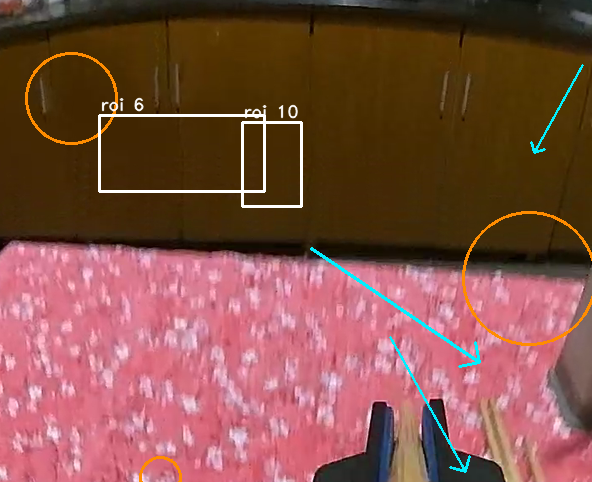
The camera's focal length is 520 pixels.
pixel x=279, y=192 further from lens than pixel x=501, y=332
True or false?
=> true
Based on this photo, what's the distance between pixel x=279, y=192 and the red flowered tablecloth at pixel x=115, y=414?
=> 121 centimeters
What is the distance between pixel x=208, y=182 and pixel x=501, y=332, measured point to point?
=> 122 centimeters
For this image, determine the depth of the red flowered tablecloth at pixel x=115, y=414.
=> 29 centimeters
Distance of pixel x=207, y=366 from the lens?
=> 33 centimeters
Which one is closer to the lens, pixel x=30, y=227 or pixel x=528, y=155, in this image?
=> pixel x=528, y=155
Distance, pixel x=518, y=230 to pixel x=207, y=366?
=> 137 centimeters
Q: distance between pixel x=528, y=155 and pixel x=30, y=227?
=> 158 centimeters
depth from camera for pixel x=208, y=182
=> 148 centimeters
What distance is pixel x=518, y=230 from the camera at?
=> 148 centimeters
